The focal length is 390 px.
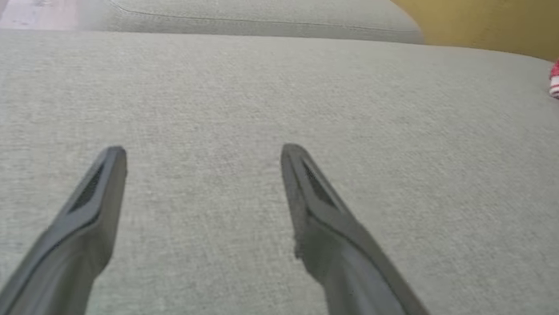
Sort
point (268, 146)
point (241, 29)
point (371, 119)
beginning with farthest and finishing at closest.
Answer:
point (241, 29) → point (371, 119) → point (268, 146)

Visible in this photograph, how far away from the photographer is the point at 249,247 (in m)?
0.161

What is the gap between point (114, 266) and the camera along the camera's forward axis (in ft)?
0.448

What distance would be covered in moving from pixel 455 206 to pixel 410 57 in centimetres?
23.2

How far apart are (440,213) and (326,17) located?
446 millimetres

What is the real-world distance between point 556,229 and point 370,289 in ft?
0.663

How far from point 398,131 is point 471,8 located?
0.529 meters

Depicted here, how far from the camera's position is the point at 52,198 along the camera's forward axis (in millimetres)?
149

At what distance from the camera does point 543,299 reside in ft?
0.617

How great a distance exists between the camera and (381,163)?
0.751 feet

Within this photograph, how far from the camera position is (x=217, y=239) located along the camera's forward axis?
0.521ft

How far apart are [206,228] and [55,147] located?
83mm

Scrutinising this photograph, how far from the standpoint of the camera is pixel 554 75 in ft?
1.320

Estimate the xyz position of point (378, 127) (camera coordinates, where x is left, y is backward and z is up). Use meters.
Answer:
(-0.060, -0.258, 0.019)

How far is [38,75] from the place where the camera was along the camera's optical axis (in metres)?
0.215

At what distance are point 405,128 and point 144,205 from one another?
17.6 centimetres

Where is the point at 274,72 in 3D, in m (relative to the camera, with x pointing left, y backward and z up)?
(0.004, -0.295, 0.064)

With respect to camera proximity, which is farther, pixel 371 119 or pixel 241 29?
pixel 241 29

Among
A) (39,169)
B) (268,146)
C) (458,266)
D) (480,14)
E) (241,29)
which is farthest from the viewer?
(480,14)

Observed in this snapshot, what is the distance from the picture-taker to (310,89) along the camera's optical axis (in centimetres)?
27.9

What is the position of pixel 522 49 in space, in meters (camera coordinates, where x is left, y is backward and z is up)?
(-0.397, -0.710, 0.181)

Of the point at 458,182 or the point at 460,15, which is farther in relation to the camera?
the point at 460,15

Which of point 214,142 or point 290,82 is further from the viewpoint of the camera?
point 290,82
